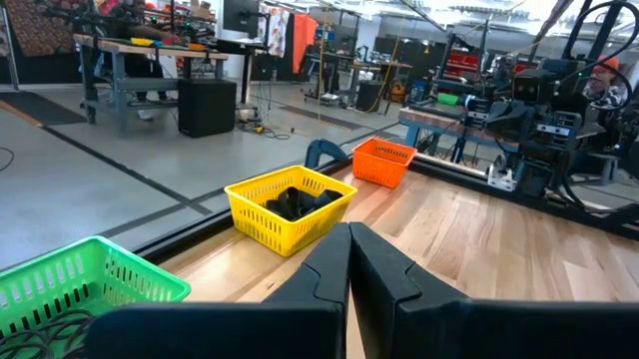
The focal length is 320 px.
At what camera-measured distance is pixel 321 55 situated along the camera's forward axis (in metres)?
5.255

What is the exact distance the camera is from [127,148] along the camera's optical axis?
2867 millimetres

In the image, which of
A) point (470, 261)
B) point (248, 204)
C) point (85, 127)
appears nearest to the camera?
point (248, 204)

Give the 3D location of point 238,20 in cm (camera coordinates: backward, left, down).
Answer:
(-414.3, 107.6, -208.8)

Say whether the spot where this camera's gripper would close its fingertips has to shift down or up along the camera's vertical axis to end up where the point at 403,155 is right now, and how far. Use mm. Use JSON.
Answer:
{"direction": "up", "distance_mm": 81}

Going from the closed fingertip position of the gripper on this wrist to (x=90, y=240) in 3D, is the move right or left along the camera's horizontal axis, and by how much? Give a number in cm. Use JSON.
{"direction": "left", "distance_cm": 20.2}

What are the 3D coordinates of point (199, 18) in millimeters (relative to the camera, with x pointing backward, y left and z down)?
(-3903, 1489, -1994)

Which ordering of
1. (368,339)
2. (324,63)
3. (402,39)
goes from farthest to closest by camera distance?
(324,63)
(402,39)
(368,339)

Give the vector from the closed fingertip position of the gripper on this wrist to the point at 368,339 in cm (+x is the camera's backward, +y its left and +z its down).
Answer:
(3.0, -0.2, 2.0)

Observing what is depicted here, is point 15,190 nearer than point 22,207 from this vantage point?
No

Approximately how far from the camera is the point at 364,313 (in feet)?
0.269

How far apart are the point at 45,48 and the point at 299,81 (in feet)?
11.529

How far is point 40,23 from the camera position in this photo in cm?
371.9

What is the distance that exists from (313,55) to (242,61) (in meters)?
1.364

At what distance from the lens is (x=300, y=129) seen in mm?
4346

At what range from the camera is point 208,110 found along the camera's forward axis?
134.95 inches

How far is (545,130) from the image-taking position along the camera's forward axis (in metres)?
0.506

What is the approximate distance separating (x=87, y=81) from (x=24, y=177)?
5.084 ft

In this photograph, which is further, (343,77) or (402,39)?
(343,77)

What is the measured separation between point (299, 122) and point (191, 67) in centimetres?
161.5

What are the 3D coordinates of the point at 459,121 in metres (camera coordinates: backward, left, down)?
(-1.666, -0.714, -0.316)

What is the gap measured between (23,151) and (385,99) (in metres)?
4.771

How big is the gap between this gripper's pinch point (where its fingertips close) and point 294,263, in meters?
0.278

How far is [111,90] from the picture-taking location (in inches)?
122.81

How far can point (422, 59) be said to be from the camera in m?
5.056

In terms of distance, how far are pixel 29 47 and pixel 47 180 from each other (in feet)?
8.959
